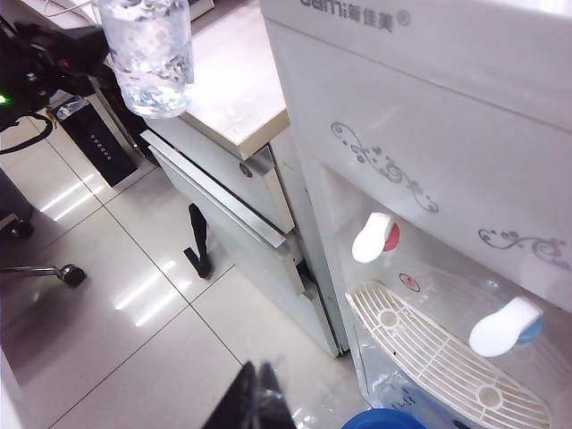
Checking: how far is the white drip tray at x=433, y=357 from the spot at x=265, y=19? (in m) 0.361
Ranking the white drip tray at x=433, y=357 and the spot at x=78, y=404 by distance from the camera, which comes out farther? spot at x=78, y=404
Does the spot at x=265, y=19 appear closer to the camera than the spot at x=452, y=115 in this picture? No
Distance from the spot at x=161, y=258 to the spot at x=331, y=197? (in m) 1.244
I need to know which is nearer the camera, the spot at x=266, y=332 or the spot at x=340, y=160. spot at x=340, y=160
